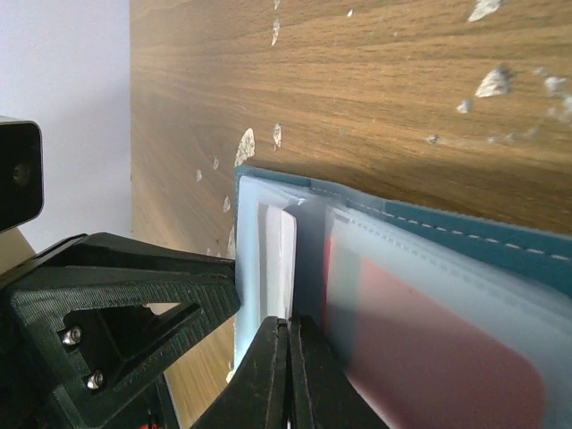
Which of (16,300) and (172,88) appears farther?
(172,88)

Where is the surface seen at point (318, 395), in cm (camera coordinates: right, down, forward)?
(0.5, 2.9, 5.7)

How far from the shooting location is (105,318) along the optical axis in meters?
0.147

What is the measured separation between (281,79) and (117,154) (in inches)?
19.80

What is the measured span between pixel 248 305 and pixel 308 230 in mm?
57

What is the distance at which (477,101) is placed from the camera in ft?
0.219

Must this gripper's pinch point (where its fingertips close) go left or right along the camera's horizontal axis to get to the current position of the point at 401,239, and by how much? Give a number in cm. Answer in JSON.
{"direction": "right", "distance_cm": 2.2}

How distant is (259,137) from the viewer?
5.81 inches

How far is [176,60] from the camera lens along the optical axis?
0.853 feet

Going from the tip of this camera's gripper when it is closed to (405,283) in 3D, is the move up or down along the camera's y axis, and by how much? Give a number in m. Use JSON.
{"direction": "up", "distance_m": 0.020}

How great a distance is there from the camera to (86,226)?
1.901ft

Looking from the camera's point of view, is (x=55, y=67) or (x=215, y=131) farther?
(x=55, y=67)

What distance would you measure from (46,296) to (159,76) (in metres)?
0.252

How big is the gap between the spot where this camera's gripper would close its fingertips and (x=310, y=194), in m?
0.039

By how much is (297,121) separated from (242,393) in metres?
0.090

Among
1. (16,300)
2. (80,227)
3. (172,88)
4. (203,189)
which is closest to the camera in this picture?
(16,300)

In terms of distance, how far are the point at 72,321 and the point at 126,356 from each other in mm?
28

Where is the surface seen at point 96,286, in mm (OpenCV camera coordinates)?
(-70, 26, 127)

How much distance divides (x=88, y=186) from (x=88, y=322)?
19.37 inches

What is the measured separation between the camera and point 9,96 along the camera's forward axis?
1.539 feet

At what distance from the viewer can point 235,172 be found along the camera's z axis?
16.8 cm

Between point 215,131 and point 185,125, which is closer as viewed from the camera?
point 215,131

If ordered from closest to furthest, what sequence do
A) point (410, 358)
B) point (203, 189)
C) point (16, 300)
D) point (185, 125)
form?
1. point (410, 358)
2. point (16, 300)
3. point (203, 189)
4. point (185, 125)

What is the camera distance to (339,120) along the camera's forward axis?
0.337 feet

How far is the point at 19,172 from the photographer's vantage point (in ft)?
0.463

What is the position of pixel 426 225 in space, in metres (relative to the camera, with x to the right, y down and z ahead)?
(0.028, 0.002, 0.069)

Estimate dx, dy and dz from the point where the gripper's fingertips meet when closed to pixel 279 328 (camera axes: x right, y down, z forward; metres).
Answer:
(-0.002, -0.005, -0.010)
